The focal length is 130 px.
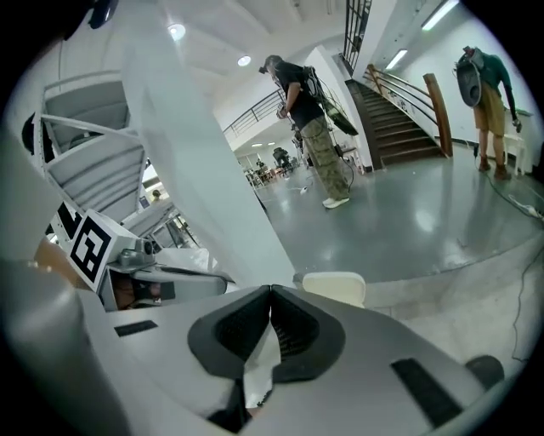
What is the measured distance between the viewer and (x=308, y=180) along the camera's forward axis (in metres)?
2.72

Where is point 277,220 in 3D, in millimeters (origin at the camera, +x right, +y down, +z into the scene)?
(55, 32, 1555)

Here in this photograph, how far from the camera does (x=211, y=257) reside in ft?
1.95

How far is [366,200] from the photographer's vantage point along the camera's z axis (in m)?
1.08

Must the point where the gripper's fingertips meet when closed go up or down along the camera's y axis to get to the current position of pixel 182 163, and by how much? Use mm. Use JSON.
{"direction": "up", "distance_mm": 221}

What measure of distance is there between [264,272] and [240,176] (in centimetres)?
43.4

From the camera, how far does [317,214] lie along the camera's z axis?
1291mm

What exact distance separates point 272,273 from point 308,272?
0.26 metres

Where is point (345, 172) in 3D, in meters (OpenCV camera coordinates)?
(1.370, -0.869, 2.139)

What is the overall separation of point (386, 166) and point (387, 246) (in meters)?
1.82

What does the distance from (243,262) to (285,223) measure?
3.197 feet

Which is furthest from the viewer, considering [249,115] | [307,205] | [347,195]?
[249,115]

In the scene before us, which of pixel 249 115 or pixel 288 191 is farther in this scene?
pixel 249 115

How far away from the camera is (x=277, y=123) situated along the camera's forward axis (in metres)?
4.52

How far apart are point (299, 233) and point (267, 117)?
5420 mm

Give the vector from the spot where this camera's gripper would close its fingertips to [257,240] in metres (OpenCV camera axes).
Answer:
(-0.063, 0.044, 0.442)

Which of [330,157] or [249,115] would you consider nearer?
[330,157]

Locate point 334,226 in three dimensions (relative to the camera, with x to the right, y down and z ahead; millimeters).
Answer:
(509, 64, 992)

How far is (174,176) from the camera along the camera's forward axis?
36.3 cm

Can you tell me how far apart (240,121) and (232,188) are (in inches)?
239.89

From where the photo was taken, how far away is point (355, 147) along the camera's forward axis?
159.0 centimetres

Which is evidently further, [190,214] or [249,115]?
[249,115]

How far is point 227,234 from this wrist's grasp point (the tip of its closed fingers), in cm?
36.0

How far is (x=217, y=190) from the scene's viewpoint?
16.52 inches

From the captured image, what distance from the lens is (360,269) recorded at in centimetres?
57.3

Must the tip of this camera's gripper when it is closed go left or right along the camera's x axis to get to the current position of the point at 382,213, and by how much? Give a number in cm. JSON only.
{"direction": "right", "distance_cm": 88.8}

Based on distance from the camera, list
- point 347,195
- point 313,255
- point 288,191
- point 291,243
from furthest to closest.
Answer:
1. point 288,191
2. point 347,195
3. point 291,243
4. point 313,255
